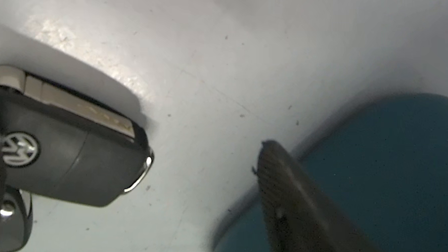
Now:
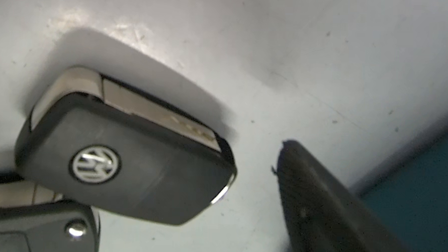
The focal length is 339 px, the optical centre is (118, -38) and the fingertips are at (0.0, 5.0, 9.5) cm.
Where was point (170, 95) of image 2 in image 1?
[92, 90]
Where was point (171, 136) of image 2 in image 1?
[85, 123]
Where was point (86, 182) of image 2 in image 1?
[11, 165]
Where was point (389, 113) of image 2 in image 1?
[288, 108]
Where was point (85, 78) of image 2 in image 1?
[8, 74]
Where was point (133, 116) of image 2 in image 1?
[50, 106]
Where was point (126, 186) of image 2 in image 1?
[47, 168]
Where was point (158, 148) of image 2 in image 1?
[73, 133]
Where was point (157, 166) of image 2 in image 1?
[73, 150]
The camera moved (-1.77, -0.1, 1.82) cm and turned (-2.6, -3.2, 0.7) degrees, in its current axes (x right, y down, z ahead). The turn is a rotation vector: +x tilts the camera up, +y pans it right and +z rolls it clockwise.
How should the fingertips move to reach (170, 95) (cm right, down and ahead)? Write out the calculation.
Same point in image 1: (92, 90)
Lens distortion: small
Without the rotation = (92, 90) rotated by (2.6, 3.2, -0.7) degrees = (113, 73)
Shift in x = 113 − 170 = -57 px
Pixels from centre = 113 − 118 = -5 px
Depth = (focal length × move right − pixels from centre × move ahead) ÷ shift = (339 × (-1.77) − (-5) × 1.82) ÷ (-57) = (-600.03 − (-9.1)) ÷ (-57) = -590.93 ÷ (-57) = 10.4 cm
Right of the camera ≈ 1.6 cm
Down from the camera ≈ 3.8 cm
Offset = (right, down, depth) − fingertips = (1.6, 3.8, 10.4) − (0.0, 5.0, 9.5) = (1.6, -1.2, 0.9) cm
If I closed now, would that point be between the fingertips? maybe
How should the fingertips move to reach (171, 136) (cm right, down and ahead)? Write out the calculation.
Same point in image 1: (85, 123)
Lens distortion: small
Without the rotation = (85, 123) rotated by (2.6, 3.2, -0.7) degrees = (106, 104)
Shift in x = 106 − 171 = -65 px
Pixels from centre = 106 − 118 = -12 px
Depth = (focal length × move right − pixels from centre × move ahead) ÷ shift = (339 × (-1.77) − (-12) × 1.82) ÷ (-65) = (-600.03 − (-21.84)) ÷ (-65) = -578.19 ÷ (-65) = 8.9 cm
Right of the camera ≈ 1.4 cm
Down from the camera ≈ 4.3 cm
Offset = (right, down, depth) − fingertips = (1.4, 4.3, 8.9) − (0.0, 5.0, 9.5) = (1.4, -0.7, -0.6) cm
If I closed now, would that point be between the fingertips? yes
